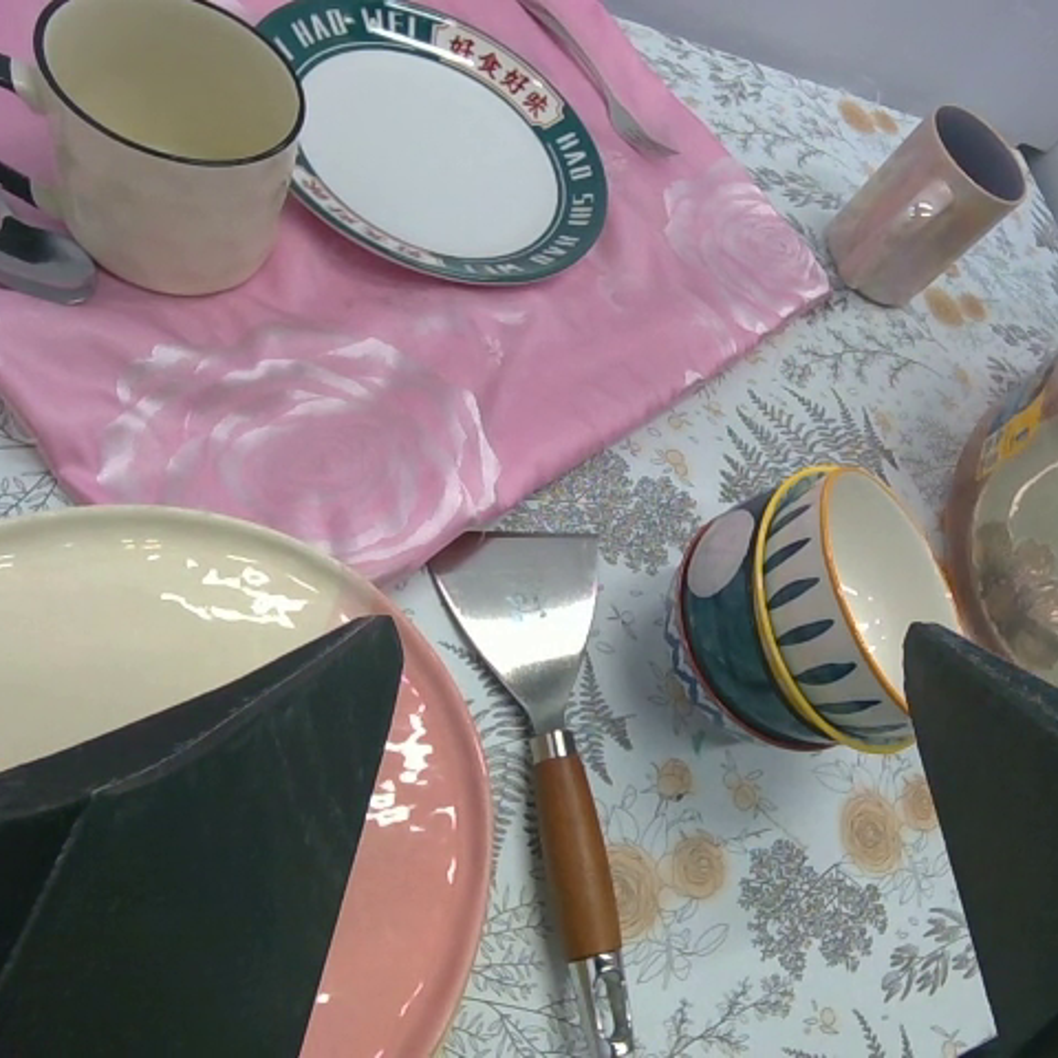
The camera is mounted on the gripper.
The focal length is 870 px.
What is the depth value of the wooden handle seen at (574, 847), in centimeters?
34 cm

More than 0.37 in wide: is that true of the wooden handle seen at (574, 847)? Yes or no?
yes

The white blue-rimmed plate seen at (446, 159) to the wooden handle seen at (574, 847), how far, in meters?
0.37 m

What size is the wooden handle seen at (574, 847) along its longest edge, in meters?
0.07 m

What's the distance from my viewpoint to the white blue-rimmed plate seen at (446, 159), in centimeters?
48 cm

